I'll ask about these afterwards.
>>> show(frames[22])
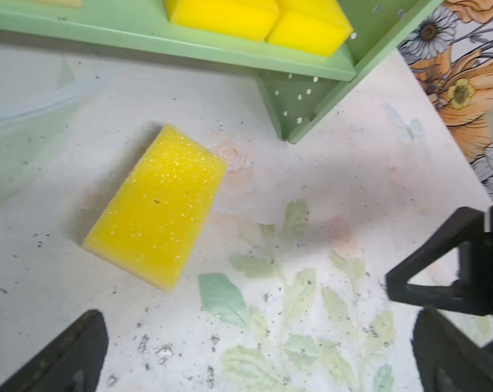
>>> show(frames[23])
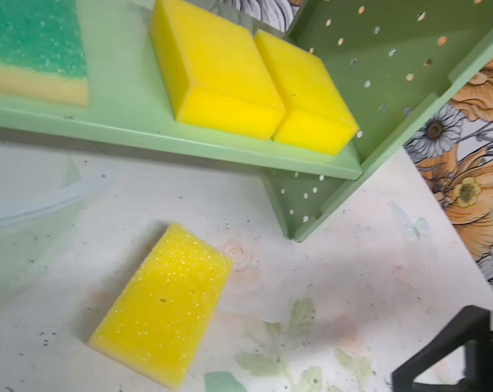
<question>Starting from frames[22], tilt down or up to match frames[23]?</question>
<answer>up</answer>
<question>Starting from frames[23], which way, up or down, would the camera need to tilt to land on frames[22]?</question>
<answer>down</answer>
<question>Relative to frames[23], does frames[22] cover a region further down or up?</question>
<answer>down</answer>
